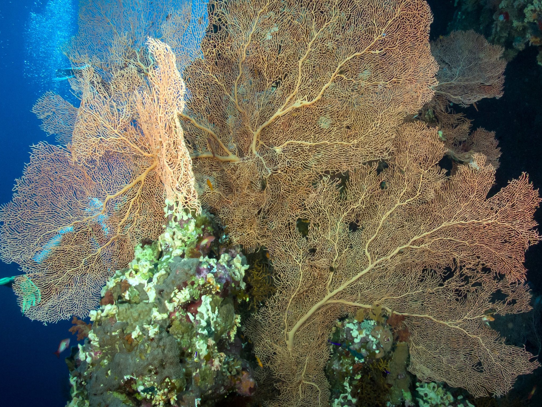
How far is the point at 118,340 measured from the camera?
2949 millimetres

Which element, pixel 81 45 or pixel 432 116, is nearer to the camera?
pixel 81 45

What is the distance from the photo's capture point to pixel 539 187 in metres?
6.03

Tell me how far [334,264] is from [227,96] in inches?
98.9

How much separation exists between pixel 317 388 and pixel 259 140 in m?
3.33

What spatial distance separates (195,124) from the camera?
11.5 feet

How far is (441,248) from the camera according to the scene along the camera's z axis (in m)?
3.74

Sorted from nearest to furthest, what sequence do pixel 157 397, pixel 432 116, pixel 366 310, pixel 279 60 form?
1. pixel 157 397
2. pixel 279 60
3. pixel 366 310
4. pixel 432 116

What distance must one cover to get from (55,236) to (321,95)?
3706 millimetres

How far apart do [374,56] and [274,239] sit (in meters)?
2.52

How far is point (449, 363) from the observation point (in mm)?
3982

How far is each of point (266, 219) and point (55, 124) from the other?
9.86 feet

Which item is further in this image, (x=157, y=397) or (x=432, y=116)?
(x=432, y=116)

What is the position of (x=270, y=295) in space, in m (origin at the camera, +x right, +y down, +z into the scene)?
(-0.01, 1.23, 4.00)

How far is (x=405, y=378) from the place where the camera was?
4546 mm

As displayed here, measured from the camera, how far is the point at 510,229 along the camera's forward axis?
11.6ft

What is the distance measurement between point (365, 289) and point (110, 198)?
3397 mm

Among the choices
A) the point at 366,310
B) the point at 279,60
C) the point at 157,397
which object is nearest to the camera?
the point at 157,397

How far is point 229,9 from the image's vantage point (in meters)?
3.35

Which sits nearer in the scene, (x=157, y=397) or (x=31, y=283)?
(x=157, y=397)

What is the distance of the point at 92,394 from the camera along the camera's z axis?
2862mm

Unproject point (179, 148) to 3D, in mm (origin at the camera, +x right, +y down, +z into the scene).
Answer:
(-843, -511, 2630)

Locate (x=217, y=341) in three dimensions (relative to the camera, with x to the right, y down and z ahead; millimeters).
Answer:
(-583, 1495, 3238)
